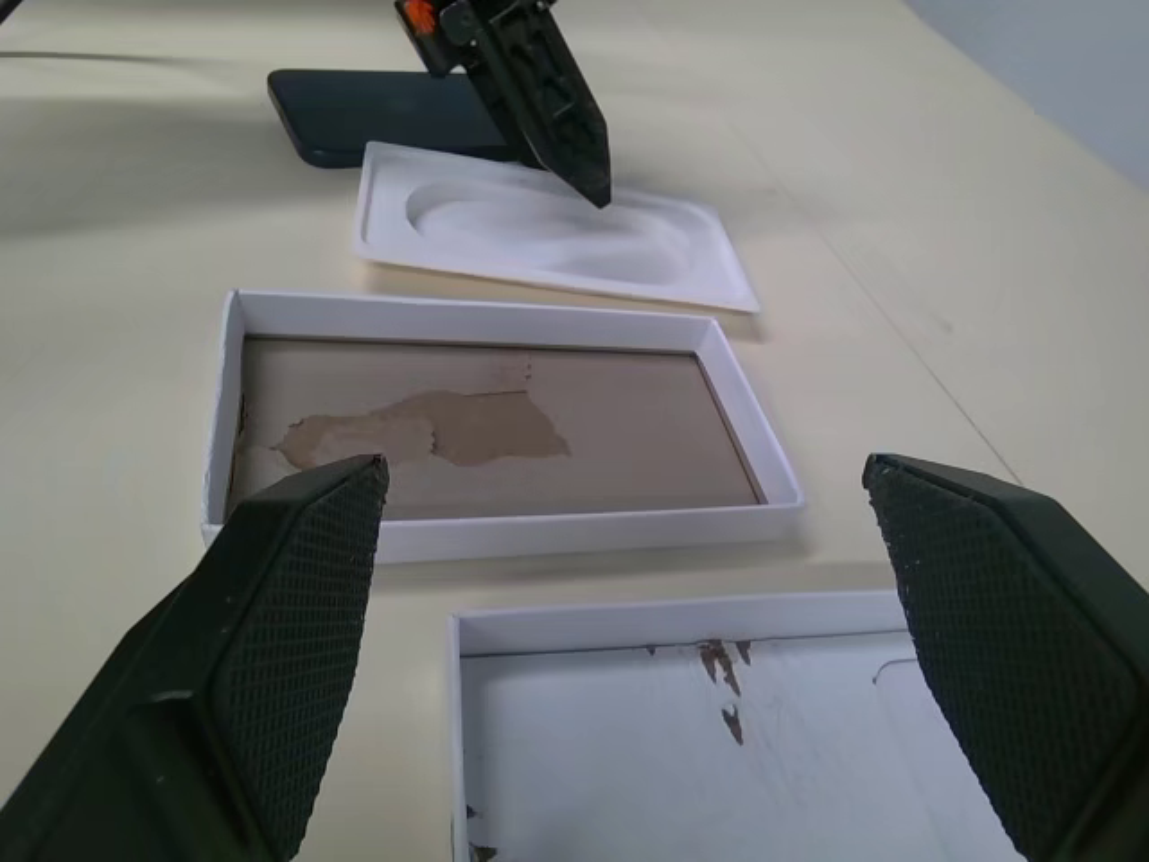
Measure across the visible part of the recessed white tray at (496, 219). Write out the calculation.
Physical size: about 17.1 cm
Opposite edges: (359, 199), (735, 255)
Apparent size = sqrt((735 - 359)^2 + (255 - 199)^2) = 380 px
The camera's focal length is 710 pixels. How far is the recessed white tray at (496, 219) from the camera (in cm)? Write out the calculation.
Depth = focal length * physical size / apparent size = 710 * 17.1 / 380 = 32.0 cm
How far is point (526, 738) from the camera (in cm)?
17.1
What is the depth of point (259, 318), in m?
0.240
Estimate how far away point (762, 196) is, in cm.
38.1
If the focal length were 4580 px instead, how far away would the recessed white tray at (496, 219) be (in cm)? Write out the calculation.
Depth = focal length * physical size / apparent size = 4580 * 17.1 / 380 = 206.1 cm
